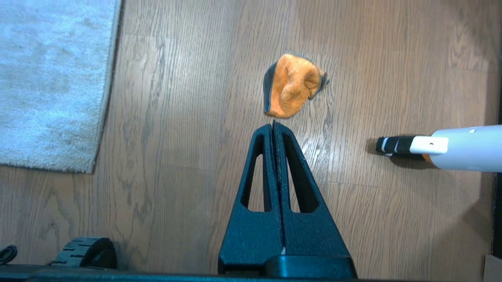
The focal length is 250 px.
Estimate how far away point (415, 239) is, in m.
0.572
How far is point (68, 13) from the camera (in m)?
0.595
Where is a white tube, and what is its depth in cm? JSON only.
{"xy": [473, 154], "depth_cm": 41.0}
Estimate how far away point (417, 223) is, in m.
0.574
